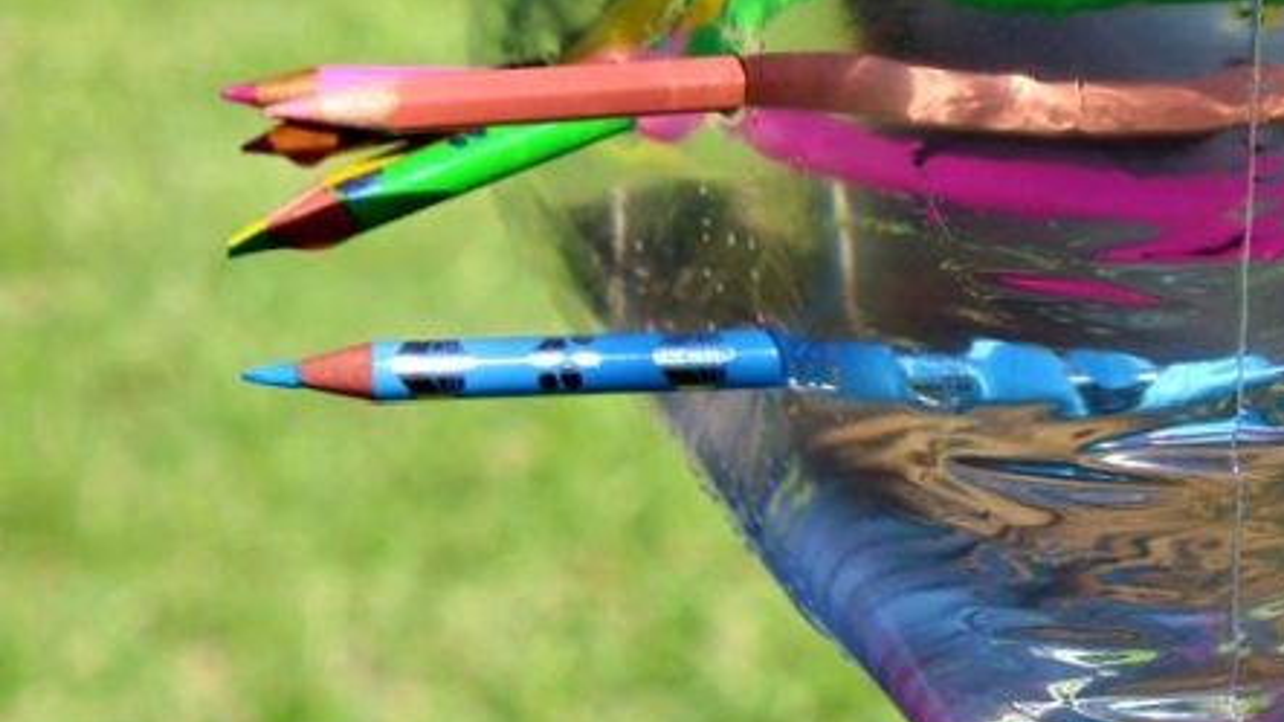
* **the green pencil located at (415, 184) aperture needed:** 0.7 centimeters
* **spatial distance the red pencil located at (897, 88) to the colored pencil located at (894, 372):** 3.9 centimeters
* **depth to the green pencil located at (415, 184):** 56.4 centimeters
